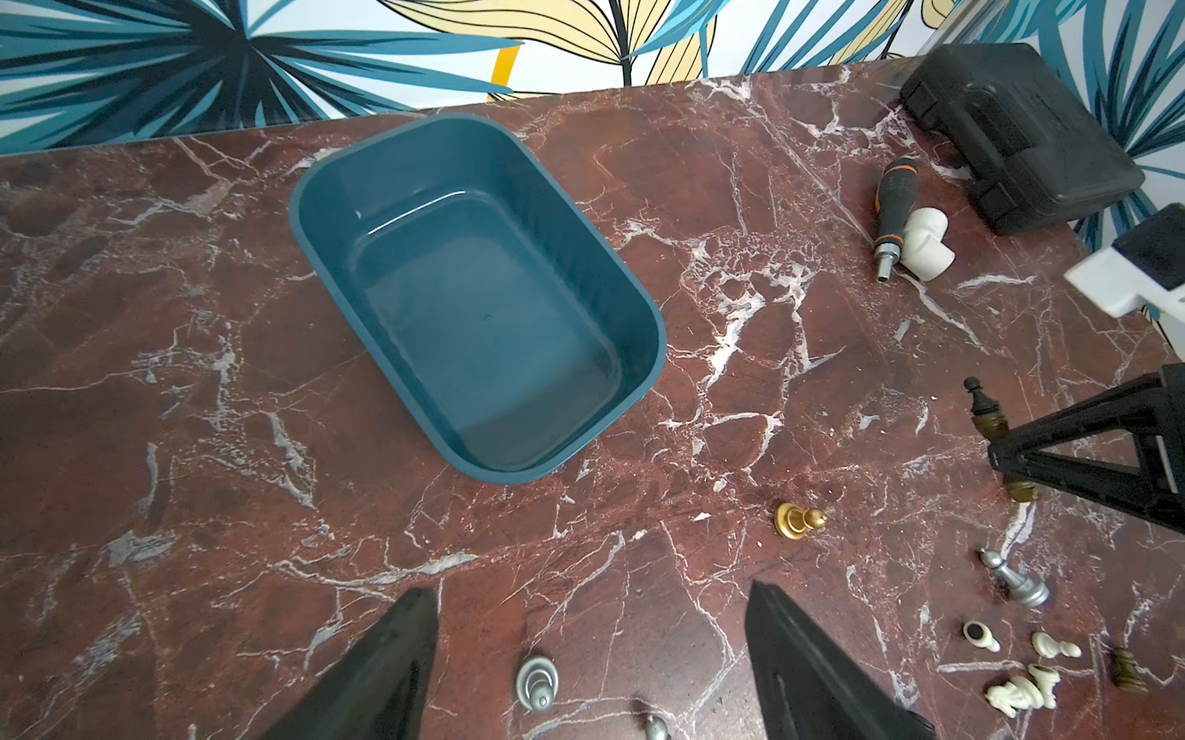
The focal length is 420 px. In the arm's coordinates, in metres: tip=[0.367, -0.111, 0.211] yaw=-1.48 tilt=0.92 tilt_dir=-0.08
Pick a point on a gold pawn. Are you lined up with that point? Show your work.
Gold pawn: pixel (798, 518)
Spot straight below the gripper: (526, 583)
Offset right in the picture ≈ 0.195 m
Offset up in the picture ≈ 0.039 m
Picture right, in the arm's axes = (cos(yaw), sin(yaw)) = (cos(-1.48), sin(-1.48)) = (0.091, -0.996)
Picture up, in the arm's axes = (-sin(yaw), cos(yaw)) = (0.996, 0.091)
Move = offset right × picture right + offset up × picture up = 0.195 × (0.091, -0.996) + 0.039 × (0.996, 0.091) = (0.057, -0.191) m
Target = tip + move = (0.367, -0.111) + (0.057, -0.191) = (0.424, -0.302) m
Distance to move = √(0.057² + (-0.191)²) = 0.199 m
Lined up (within 0.02 m)? 0.199 ≥ 0.02, so no
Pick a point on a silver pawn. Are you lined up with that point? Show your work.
Silver pawn: pixel (538, 682)
Spot straight below the gripper: (526, 583)
Offset right in the picture ≈ 0.009 m
Offset up in the picture ≈ -0.050 m
Picture right, in the arm's axes = (cos(yaw), sin(yaw)) = (cos(-1.48), sin(-1.48)) = (0.091, -0.996)
Picture up, in the arm's axes = (-sin(yaw), cos(yaw)) = (0.996, 0.091)
Move = offset right × picture right + offset up × picture up = 0.009 × (0.091, -0.996) + (-0.050) × (0.996, 0.091) = (-0.049, -0.014) m
Target = tip + move = (0.367, -0.111) + (-0.049, -0.014) = (0.318, -0.125) m
Distance to move = √((-0.049)² + (-0.014)²) = 0.051 m
Lined up (within 0.02 m)? 0.051 ≥ 0.02, so no
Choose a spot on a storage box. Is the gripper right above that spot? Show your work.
Storage box: pixel (565, 211)
Spot straight below the gripper: (526, 583)
Offset right in the picture ≈ 0.008 m
Offset up in the picture ≈ 0.231 m
Picture right, in the arm's axes = (cos(yaw), sin(yaw)) = (cos(-1.48), sin(-1.48)) = (0.091, -0.996)
Picture up, in the arm's axes = (-sin(yaw), cos(yaw)) = (0.996, 0.091)
Move = offset right × picture right + offset up × picture up = 0.008 × (0.091, -0.996) + 0.231 × (0.996, 0.091) = (0.231, 0.013) m
Target = tip + move = (0.367, -0.111) + (0.231, 0.013) = (0.598, -0.098) m
Distance to move = √(0.231² + 0.013²) = 0.231 m
Lined up (within 0.02 m)? 0.231 ≥ 0.02, so no
